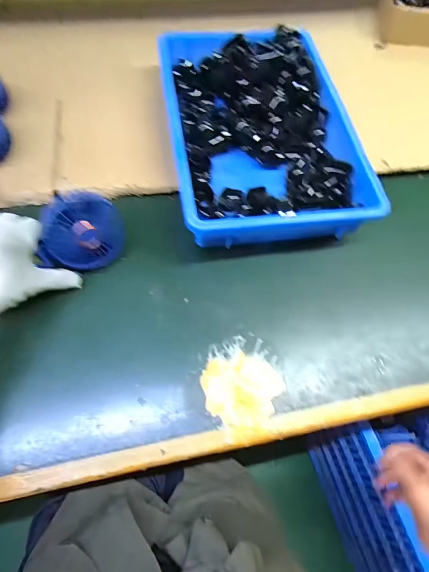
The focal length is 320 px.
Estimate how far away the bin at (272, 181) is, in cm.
44.6
